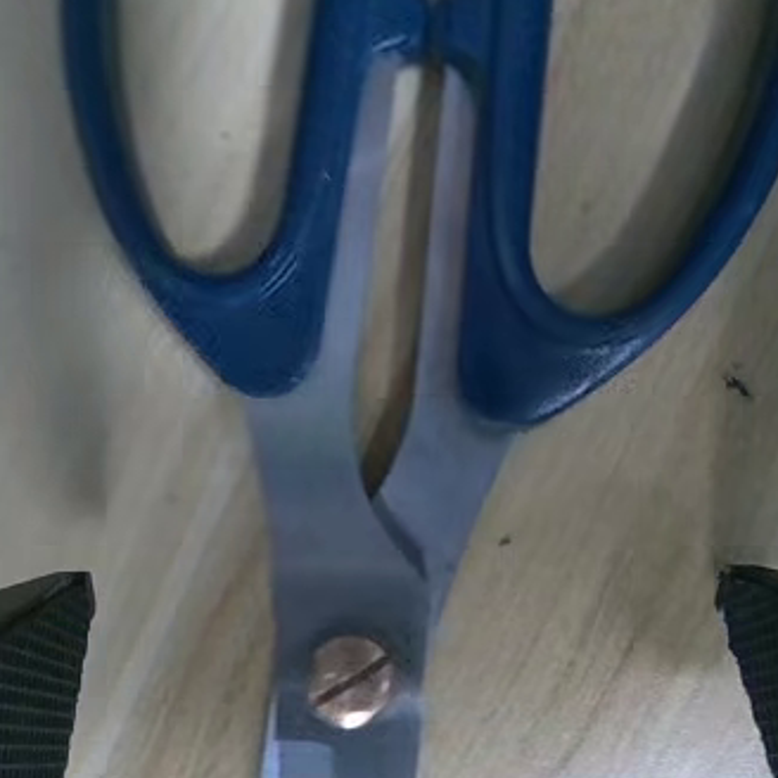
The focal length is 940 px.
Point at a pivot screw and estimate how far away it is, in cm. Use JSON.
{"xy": [352, 679], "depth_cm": 10.7}
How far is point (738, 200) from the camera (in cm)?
9.3
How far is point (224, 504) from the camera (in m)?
0.111
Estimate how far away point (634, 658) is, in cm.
11.1
